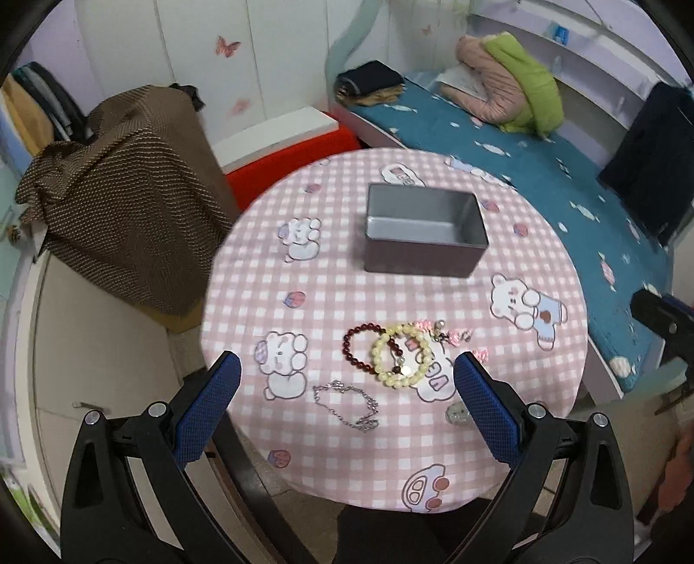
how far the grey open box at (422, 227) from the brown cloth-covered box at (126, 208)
Estimated: 68.3 cm.
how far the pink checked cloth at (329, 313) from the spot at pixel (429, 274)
Estimated: 13.3 cm.
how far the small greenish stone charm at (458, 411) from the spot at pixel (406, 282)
Estimated: 16.8 cm.
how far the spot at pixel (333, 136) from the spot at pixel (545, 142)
Estimated: 118.9 cm.
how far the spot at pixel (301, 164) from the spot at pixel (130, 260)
Estimated: 85.8 cm.
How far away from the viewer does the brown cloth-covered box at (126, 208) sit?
Depth: 48.1 cm.
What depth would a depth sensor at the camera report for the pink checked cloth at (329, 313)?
I'd say 31.2 cm.
